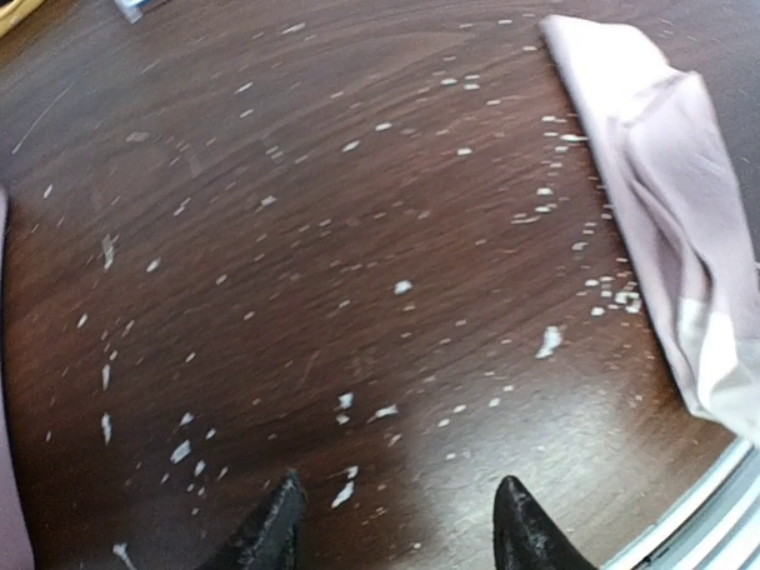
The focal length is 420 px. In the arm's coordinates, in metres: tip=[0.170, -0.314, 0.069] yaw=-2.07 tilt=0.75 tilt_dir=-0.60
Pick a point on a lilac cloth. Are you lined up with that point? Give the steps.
Lilac cloth: at (648, 116)
Where the gripper would land if it went straight down: (385, 466)
Error right in the image ≈ 0.143 m
Error up in the image ≈ 0.168 m
Image right, in the arm's axes = (cos(yaw), sin(yaw)) = (cos(-2.07), sin(-2.07)) = (-0.479, -0.878)
Image up, in the arm's axes = (-sin(yaw), cos(yaw)) = (0.878, -0.479)
Move = error right × image right + error up × image up = 0.143 × (-0.479, -0.878) + 0.168 × (0.878, -0.479) = (0.079, -0.206) m
New position = tip + move = (0.170, -0.314) + (0.079, -0.206) = (0.249, -0.520) m
Length of the move = √(0.079² + (-0.206)²) = 0.221 m
Lined up (within 0.02 m)? 0.221 ≥ 0.02, so no
